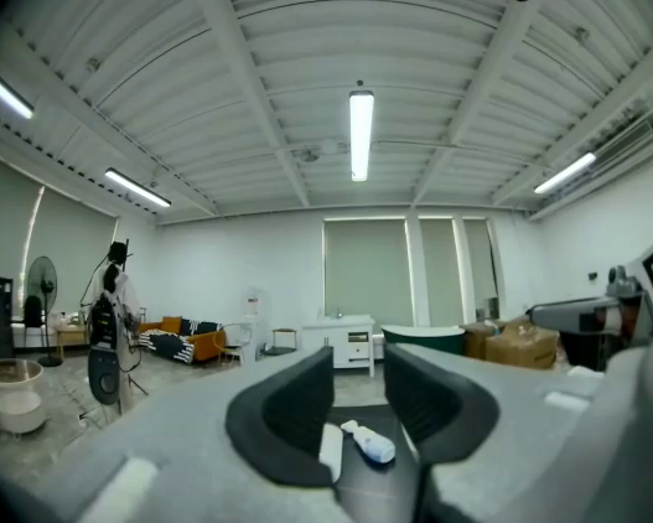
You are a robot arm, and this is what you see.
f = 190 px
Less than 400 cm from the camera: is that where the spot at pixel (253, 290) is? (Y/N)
Y.

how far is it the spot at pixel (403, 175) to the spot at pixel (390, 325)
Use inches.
93.3 in.

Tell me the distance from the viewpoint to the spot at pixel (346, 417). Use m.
0.533 m.

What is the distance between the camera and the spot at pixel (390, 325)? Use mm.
2864 mm.

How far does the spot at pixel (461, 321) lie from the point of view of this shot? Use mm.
2708 mm.

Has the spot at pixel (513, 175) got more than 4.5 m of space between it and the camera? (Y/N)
N.

